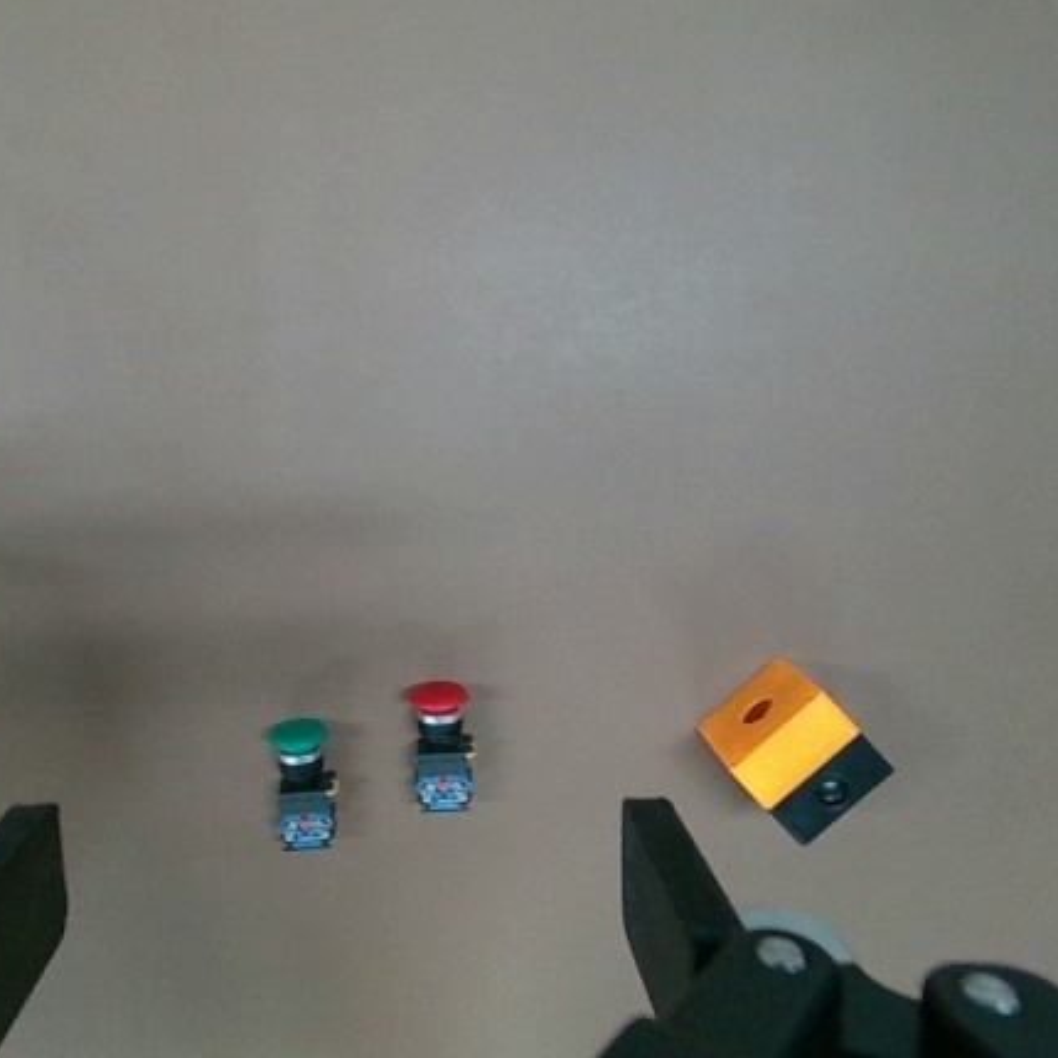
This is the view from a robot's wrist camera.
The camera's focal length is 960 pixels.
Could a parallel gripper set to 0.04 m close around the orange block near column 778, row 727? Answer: no
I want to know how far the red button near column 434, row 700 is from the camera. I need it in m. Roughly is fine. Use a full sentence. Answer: The image puts the red button near column 434, row 700 at a depth of 0.61 m.
